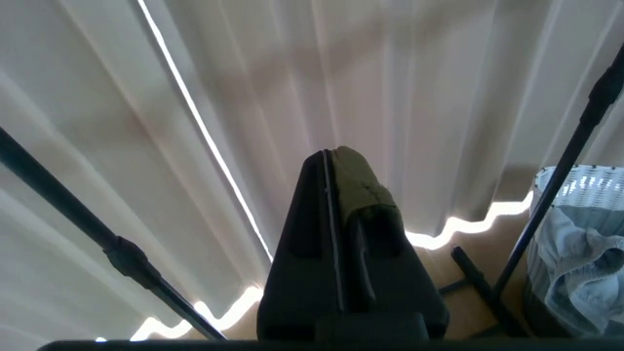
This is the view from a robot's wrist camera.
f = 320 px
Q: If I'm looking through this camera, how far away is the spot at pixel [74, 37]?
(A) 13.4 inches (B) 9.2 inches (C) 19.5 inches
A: (C)
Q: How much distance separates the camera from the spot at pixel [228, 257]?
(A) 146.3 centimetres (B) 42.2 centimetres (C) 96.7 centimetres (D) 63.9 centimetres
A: (C)
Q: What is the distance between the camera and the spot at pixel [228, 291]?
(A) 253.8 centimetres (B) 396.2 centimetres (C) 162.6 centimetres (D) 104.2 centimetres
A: (D)
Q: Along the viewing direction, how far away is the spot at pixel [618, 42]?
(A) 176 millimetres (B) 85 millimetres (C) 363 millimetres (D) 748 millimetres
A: (D)
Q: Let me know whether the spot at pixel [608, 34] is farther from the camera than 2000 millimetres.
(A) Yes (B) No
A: (B)
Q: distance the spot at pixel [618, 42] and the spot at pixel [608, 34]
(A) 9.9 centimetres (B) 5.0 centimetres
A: (B)
